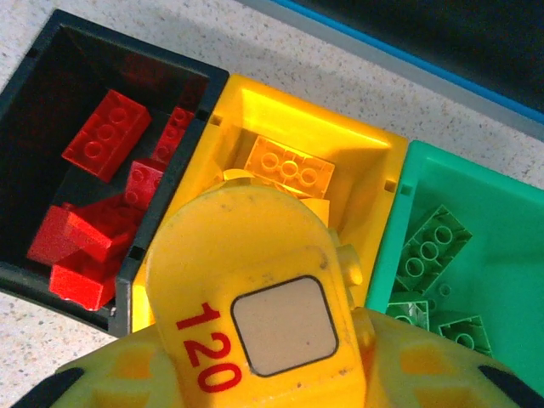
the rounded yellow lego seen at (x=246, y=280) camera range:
67 mm
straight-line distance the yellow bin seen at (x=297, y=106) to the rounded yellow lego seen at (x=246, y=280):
160 mm
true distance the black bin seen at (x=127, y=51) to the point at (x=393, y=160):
181 mm
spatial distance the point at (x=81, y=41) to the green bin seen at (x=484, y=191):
280 mm
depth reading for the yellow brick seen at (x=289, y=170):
253 mm
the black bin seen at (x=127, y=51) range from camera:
211 mm
